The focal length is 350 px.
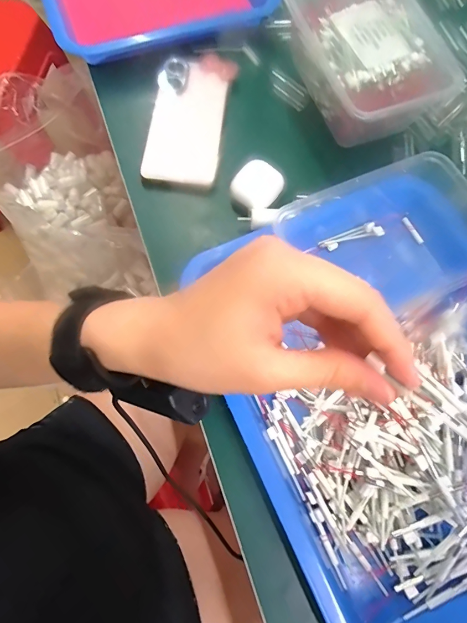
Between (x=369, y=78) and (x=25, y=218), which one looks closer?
(x=369, y=78)

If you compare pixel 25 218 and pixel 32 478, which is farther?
pixel 25 218

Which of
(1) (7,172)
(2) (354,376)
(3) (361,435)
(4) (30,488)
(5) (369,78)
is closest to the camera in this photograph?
(2) (354,376)

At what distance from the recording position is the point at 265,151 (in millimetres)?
431

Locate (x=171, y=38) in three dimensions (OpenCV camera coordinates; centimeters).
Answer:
(-7.2, -31.9, 41.5)

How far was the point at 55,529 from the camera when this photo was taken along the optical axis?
0.373 metres

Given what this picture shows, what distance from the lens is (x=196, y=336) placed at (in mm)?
149

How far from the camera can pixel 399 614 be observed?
24.9 cm

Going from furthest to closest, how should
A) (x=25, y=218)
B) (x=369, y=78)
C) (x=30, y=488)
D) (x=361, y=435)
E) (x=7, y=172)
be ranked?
(x=7, y=172) → (x=25, y=218) → (x=30, y=488) → (x=369, y=78) → (x=361, y=435)

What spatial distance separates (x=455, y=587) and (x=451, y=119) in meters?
0.429

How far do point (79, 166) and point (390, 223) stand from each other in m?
0.703

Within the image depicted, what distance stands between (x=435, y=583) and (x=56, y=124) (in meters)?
1.127

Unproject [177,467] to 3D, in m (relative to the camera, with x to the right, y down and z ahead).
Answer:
(-0.085, 0.239, 0.543)

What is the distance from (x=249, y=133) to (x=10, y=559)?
51.4 centimetres

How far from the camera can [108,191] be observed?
0.816 metres

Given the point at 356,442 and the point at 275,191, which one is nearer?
the point at 356,442

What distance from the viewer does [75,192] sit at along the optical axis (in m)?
0.753

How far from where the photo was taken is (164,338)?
153 mm

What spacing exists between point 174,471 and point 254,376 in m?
0.459

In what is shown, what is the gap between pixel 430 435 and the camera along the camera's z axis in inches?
9.66

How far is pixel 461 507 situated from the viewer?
0.248 metres

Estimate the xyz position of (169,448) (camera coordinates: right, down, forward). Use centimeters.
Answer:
(-9.7, 20.9, 54.1)

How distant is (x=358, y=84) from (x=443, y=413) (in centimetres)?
29.1
